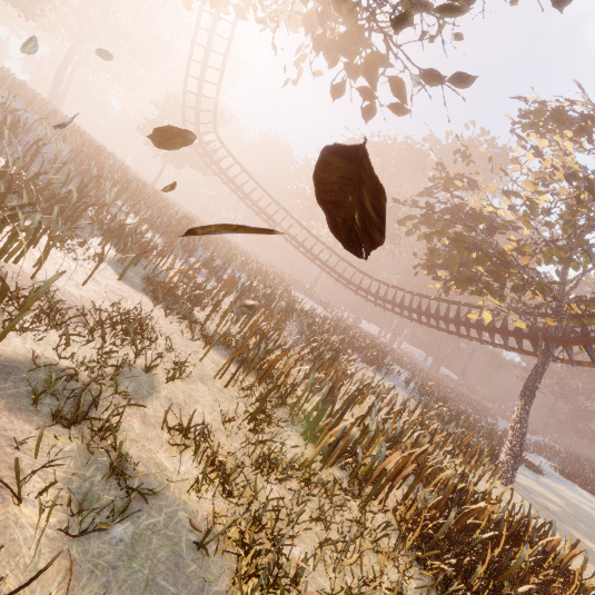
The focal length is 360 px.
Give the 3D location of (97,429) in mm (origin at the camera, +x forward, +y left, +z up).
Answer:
(3635, 2033, -1329)

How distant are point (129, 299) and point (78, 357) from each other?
3.08 m

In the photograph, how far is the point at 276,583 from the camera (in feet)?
11.4

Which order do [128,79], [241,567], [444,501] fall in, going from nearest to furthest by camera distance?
1. [241,567]
2. [444,501]
3. [128,79]

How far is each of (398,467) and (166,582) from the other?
4.91 metres

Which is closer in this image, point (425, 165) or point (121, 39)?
point (121, 39)

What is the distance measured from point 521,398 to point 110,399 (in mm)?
19015

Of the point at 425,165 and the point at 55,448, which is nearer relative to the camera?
the point at 55,448

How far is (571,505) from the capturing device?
2208 centimetres

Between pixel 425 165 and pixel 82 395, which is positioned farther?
pixel 425 165

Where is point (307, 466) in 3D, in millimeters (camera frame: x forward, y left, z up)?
(6277, -159, -2854)

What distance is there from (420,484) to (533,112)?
15.2 m

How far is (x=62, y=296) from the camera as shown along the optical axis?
5546 millimetres

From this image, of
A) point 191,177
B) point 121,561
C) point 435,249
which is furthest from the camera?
point 191,177

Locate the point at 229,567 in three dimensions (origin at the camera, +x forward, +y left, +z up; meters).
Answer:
(3.55, 0.65, -2.56)

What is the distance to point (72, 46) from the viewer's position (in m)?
34.6

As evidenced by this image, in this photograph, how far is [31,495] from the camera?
112 inches

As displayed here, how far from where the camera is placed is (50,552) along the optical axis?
261 cm

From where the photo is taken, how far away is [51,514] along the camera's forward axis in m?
2.83

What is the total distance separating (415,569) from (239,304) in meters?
4.85

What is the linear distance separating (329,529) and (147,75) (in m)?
59.5

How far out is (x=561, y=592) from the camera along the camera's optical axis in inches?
347

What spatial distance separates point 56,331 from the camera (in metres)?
4.90
